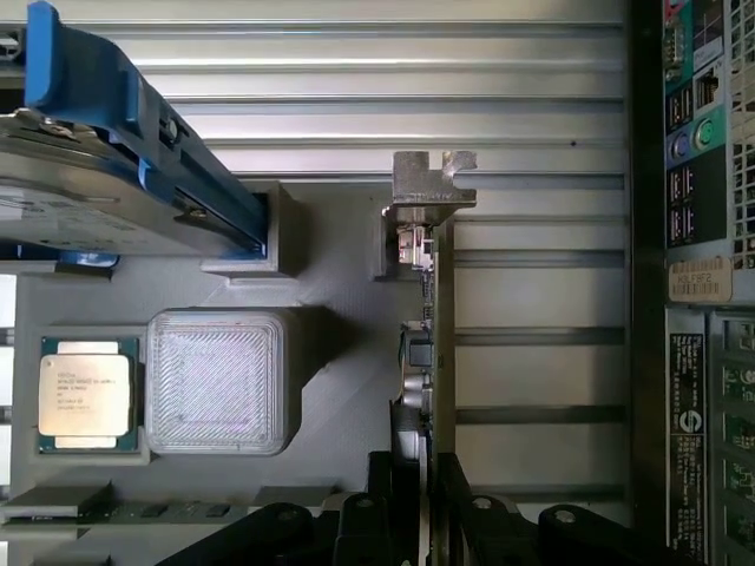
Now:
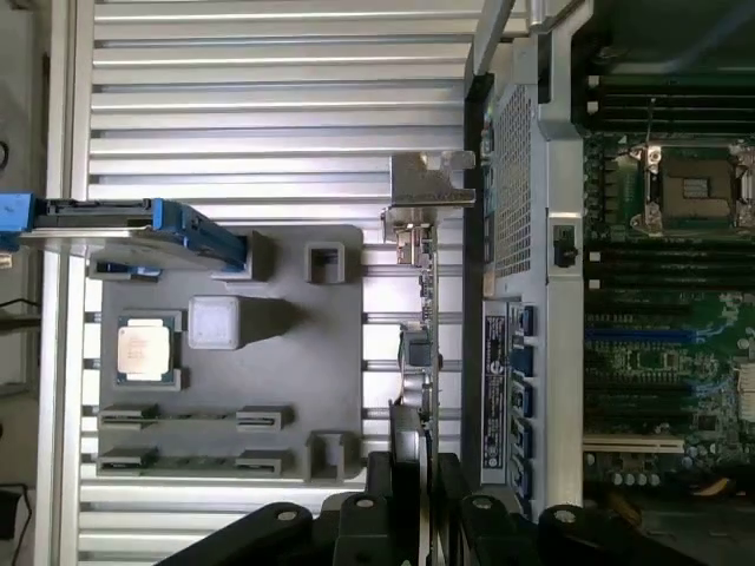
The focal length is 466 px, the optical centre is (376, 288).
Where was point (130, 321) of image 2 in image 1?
[61, 345]
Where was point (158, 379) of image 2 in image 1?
[111, 445]
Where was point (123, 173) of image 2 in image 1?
hidden
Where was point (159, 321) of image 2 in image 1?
[113, 345]
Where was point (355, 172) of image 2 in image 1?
[440, 99]
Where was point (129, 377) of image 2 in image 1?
[59, 444]
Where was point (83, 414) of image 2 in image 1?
out of view
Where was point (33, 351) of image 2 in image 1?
out of view
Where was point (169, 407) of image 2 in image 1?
[131, 490]
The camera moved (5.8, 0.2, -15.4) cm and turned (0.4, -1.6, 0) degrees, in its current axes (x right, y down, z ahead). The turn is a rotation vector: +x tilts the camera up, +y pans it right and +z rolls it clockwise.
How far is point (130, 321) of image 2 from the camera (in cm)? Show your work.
In image 1: (61, 345)
Lens distortion: small
Corrected for the turn = (61, 345) rotated by (-0.4, 1.6, 0) degrees = (79, 347)
Shift in x = 79 − 130 = -51 px
Pixels from centre = 79 − 376 = -297 px
Depth = (focal length × move right − pixels from centre × move ahead) ÷ shift = (466 × 5.8 − (-297) × (-15.4)) ÷ (-51) = (2702.8 − 4573.8) ÷ (-51) = -1871 ÷ (-51) = 36.7 cm
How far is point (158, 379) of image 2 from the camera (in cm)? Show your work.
In image 1: (111, 445)
Lens distortion: small
Corrected for the turn = (111, 445) rotated by (-0.4, 1.6, 0) degrees = (127, 446)
Shift in y = 446 − 379 = 67 px
Pixels from centre = 446 − 288 = 158 px
Depth = (focal length × move down − pixels from centre × move ahead) ÷ shift = (466 × 0.2 − 158 × (-15.4)) ÷ 67 = (93.2 − (-2433.2)) ÷ 67 = 2526.4 ÷ 67 = 37.7 cm
